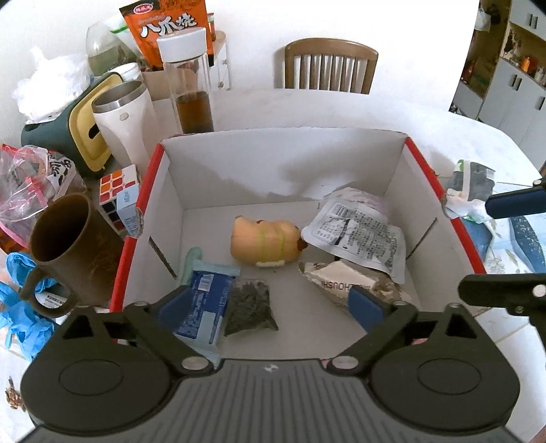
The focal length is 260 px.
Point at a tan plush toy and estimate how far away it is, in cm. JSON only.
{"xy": [264, 244], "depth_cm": 24.2}
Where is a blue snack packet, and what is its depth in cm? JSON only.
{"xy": [205, 307], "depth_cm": 23.0}
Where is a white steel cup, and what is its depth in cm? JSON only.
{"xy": [125, 116], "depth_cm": 27.5}
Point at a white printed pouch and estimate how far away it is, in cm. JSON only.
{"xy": [362, 232], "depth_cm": 24.3}
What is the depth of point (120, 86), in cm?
30.5
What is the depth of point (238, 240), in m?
0.243
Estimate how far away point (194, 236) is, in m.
0.297
